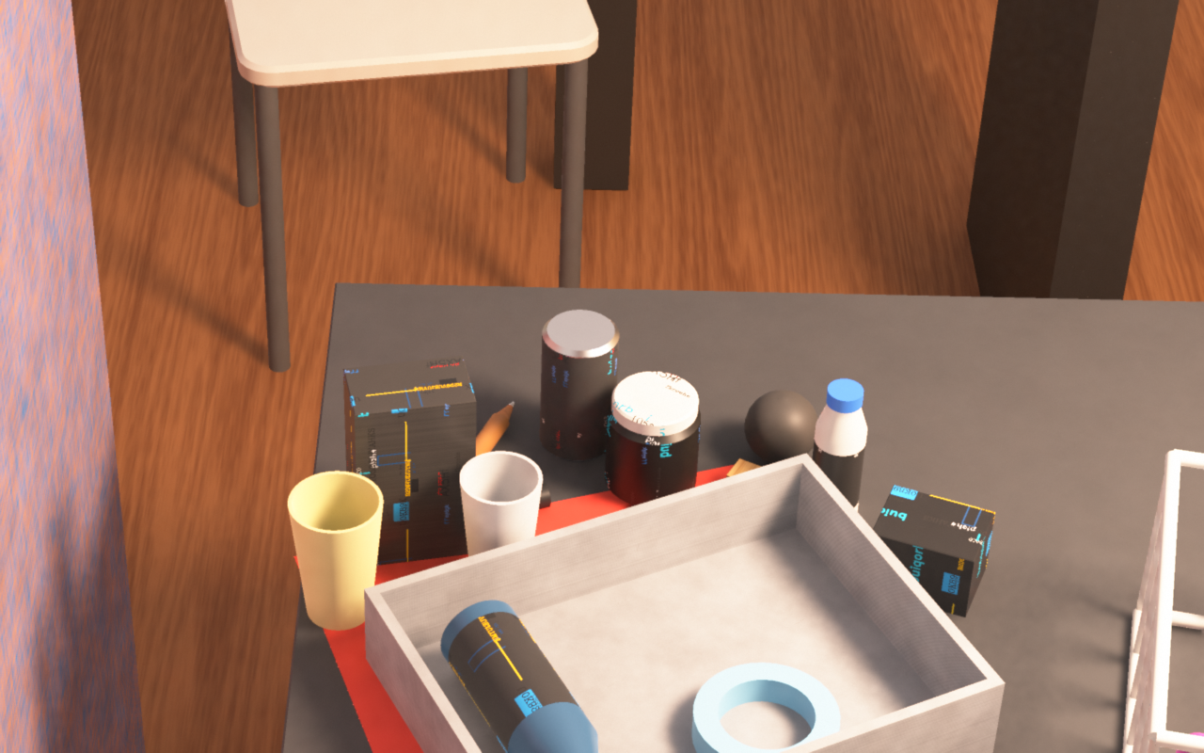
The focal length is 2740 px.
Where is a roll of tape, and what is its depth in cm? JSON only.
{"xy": [760, 688], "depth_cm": 214.7}
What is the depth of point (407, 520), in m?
2.246
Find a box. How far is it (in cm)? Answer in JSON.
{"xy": [938, 544], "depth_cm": 222.0}
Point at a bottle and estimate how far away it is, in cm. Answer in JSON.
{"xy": [842, 439], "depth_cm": 227.1}
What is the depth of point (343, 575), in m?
2.163
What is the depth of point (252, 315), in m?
3.623
